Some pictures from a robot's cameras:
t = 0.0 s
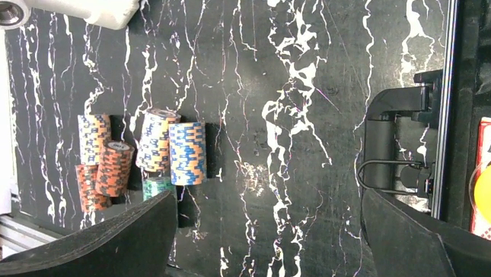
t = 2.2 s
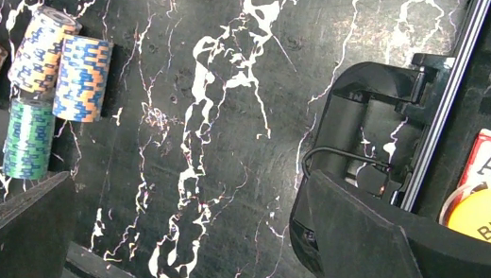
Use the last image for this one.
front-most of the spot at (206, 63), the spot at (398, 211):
the spot at (398, 211)
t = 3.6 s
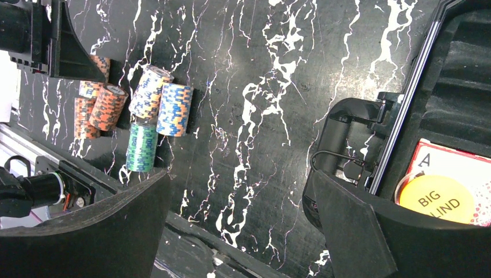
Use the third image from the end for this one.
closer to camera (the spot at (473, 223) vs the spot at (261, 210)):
the spot at (473, 223)
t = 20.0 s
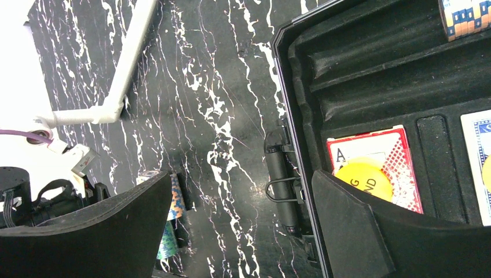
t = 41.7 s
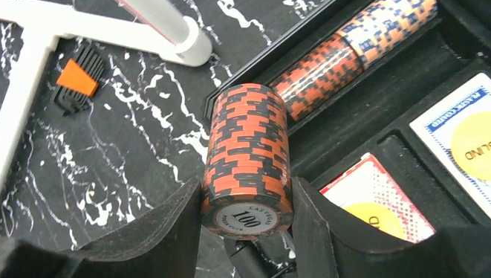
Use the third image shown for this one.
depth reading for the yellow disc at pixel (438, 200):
20 cm
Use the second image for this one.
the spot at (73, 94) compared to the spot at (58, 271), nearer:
the spot at (58, 271)
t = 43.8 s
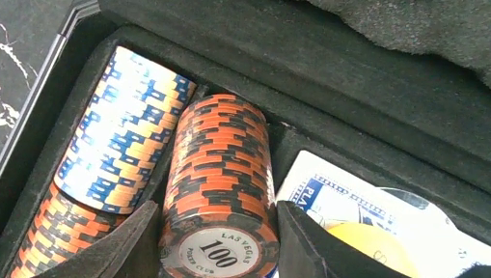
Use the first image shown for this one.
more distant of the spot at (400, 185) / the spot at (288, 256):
the spot at (288, 256)
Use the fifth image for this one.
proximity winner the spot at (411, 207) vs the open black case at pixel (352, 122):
the spot at (411, 207)
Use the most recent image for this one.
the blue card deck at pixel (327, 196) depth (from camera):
18 cm
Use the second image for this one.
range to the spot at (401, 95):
23 cm
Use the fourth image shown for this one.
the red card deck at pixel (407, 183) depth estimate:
20 cm
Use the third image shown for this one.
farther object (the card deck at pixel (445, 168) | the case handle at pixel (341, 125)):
the case handle
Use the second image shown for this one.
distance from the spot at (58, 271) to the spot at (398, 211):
10 cm
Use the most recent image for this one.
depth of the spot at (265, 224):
13 cm
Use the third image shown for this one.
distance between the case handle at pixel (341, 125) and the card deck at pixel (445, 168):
9 cm
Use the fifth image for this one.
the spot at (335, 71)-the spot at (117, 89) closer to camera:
the spot at (335, 71)
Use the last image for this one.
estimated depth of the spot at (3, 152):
18 cm
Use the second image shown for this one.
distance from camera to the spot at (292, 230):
28 cm
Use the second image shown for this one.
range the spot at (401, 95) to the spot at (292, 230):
11 cm
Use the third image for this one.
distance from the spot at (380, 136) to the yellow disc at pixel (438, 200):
8 cm
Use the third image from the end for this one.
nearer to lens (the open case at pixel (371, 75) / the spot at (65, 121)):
the open case at pixel (371, 75)
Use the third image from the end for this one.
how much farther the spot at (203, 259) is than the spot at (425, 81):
21 cm
